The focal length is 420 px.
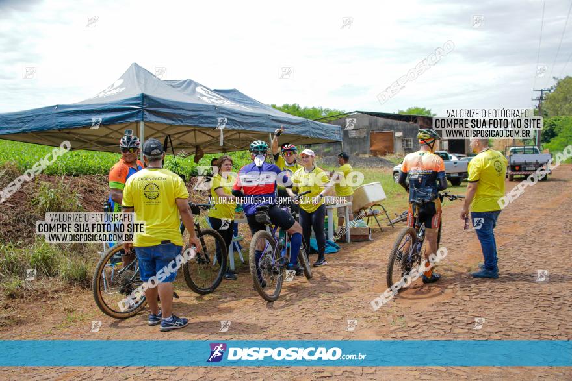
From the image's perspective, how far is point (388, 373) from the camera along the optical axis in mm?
3580

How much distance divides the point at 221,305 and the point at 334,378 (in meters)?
2.45

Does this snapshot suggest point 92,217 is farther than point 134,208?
Yes

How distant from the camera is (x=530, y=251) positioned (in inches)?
298

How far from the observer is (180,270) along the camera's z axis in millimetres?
7480

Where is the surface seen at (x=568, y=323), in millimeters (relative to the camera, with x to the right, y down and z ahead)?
(2904, 1370, 4363)

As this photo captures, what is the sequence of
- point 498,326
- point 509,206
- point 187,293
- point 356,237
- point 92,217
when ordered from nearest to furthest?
point 498,326 < point 187,293 < point 92,217 < point 356,237 < point 509,206

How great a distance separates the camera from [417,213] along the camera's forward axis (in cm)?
597

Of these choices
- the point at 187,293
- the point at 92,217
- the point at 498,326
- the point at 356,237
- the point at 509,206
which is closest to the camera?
the point at 498,326

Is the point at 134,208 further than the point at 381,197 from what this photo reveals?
No

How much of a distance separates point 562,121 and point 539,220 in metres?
51.8

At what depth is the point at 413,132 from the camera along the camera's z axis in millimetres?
40062

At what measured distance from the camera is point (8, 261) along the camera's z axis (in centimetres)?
679

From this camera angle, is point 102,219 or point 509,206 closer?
point 102,219

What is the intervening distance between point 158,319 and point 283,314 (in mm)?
1468

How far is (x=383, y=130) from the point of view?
133 feet

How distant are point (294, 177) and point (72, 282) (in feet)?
13.1

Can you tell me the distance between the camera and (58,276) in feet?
22.2

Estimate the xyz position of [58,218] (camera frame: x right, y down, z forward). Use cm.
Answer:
(-457, 56, 851)

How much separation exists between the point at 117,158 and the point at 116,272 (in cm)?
1101

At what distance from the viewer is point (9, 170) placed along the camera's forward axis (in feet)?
32.5

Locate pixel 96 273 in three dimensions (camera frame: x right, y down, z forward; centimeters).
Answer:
(-220, 97, 493)

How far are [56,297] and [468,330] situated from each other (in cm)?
547
